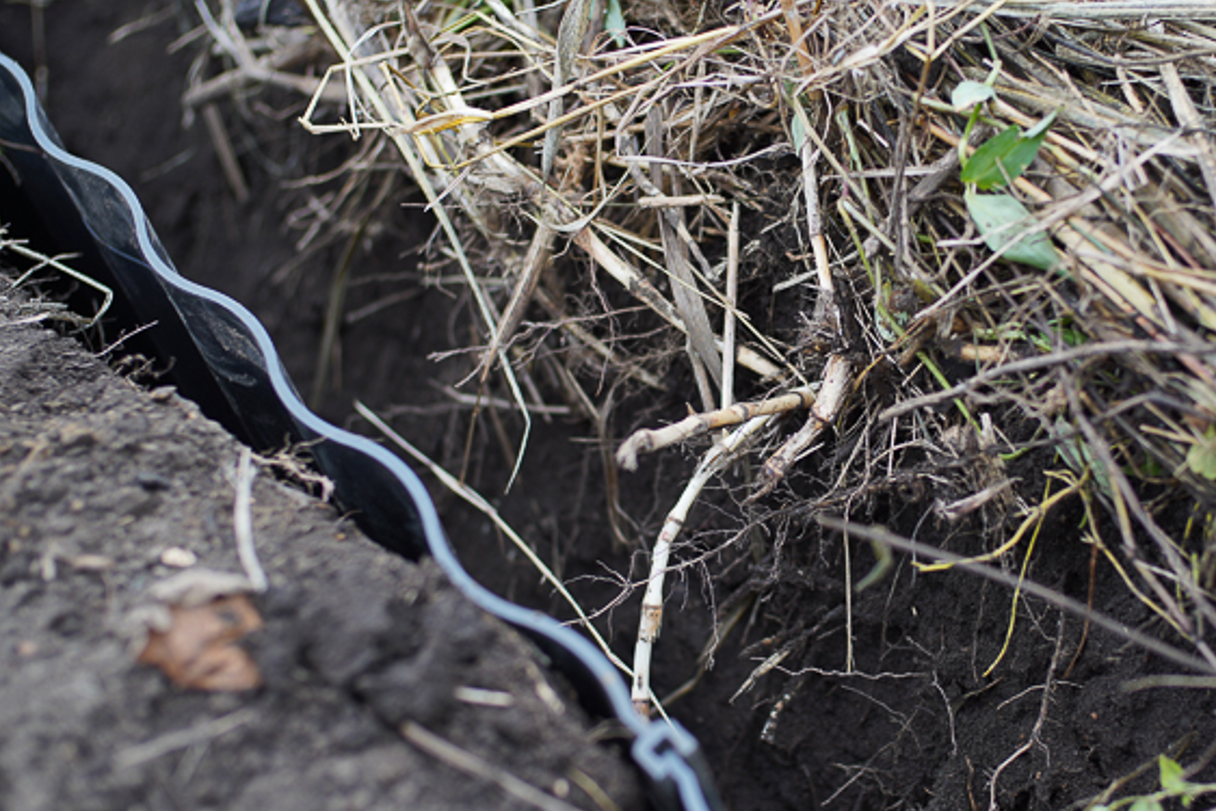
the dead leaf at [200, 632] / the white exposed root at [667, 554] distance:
17.6 centimetres
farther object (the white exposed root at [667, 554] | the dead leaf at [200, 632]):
The white exposed root
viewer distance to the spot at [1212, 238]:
49.1 centimetres
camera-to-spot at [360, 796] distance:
39.6 centimetres
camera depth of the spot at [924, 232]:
53.8 centimetres
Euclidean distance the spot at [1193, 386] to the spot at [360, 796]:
28.5 centimetres
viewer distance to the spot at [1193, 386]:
46.8 centimetres
